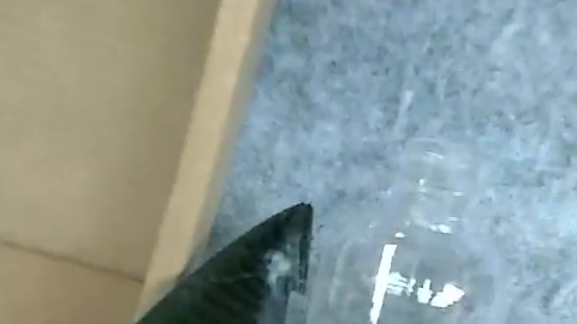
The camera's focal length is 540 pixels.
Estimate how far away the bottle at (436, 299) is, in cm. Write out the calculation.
Actual span ≈ 5.1 cm
Opposite edges: (321, 262), (502, 321)
Span in the image = √((502 − 321)² + (321 − 262)²) = 190 px
Distance = focal length × actual span ÷ span in the image = 540 × 5.1 ÷ 190 = 14.5 cm
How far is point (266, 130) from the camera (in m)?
0.133
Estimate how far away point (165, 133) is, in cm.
13.2
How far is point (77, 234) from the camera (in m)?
0.136
